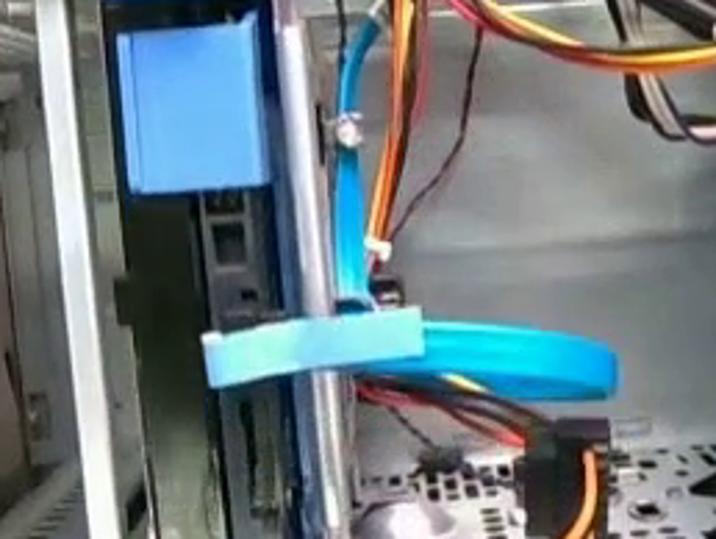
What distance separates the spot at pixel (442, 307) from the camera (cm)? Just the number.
34.0
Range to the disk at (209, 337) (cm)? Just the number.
17.5
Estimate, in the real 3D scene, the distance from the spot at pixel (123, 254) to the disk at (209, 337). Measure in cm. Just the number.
2.5
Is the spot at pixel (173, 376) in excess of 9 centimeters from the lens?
yep
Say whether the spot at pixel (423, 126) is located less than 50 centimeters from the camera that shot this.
yep
